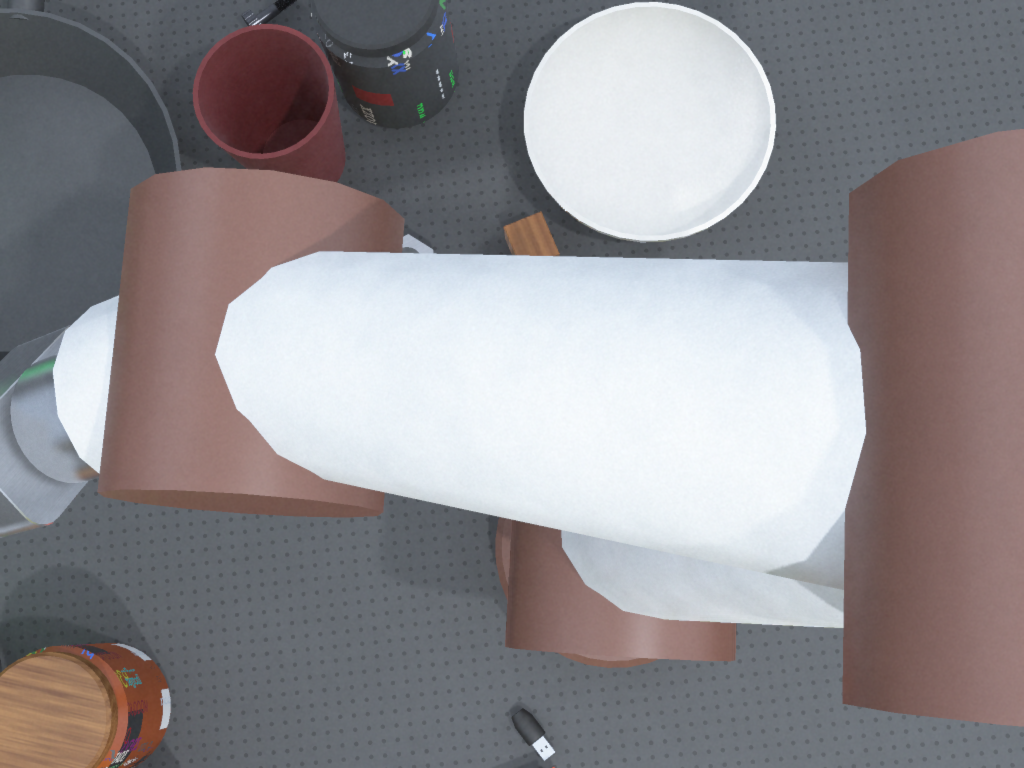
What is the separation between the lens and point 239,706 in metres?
0.798

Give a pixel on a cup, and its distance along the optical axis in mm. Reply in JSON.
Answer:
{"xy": [271, 102], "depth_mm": 829}

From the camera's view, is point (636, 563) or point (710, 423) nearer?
point (710, 423)

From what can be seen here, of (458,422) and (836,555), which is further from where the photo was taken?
(458,422)

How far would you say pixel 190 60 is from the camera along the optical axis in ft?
2.861

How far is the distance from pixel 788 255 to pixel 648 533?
20.44 inches

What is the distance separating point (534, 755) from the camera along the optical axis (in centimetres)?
78.6

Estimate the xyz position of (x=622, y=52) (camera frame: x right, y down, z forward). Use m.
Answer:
(0.070, -0.211, 0.844)

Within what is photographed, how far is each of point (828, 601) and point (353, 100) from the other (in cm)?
55.6

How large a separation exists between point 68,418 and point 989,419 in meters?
0.366

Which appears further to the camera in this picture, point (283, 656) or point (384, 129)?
point (384, 129)

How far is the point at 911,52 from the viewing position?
2.798ft

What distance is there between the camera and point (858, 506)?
0.933ft

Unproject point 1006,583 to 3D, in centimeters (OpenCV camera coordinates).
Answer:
(9.2, 3.7, 24.6)

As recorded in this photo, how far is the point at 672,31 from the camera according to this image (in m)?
0.833

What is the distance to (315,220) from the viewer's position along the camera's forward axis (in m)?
0.470

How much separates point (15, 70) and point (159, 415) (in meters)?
0.508

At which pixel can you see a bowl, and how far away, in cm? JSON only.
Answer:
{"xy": [649, 121], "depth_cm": 84.8}

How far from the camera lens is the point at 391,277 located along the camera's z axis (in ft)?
1.360
